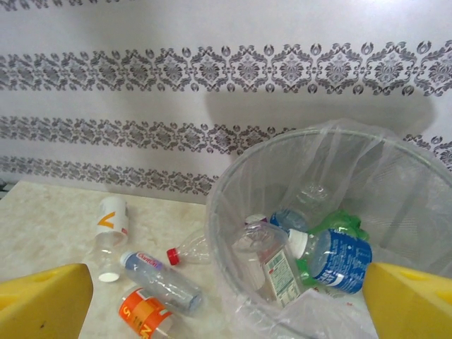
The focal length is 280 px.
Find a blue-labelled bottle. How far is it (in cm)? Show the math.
Position in the image: (182, 296)
Opposite edges: (150, 293), (169, 268)
Size in pixels = sqrt((169 - 150)**2 + (293 - 268)**2) = 31 px
Actual size ~ 5.4 cm
Distance = focal length * actual size / size in pixels = 280 * 5.4 / 31 = 48.8 cm
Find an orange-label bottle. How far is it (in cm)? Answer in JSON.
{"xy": [142, 311], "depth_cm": 45.5}
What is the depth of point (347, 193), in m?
0.410
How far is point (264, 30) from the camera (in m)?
0.351
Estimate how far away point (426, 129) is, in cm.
38.8
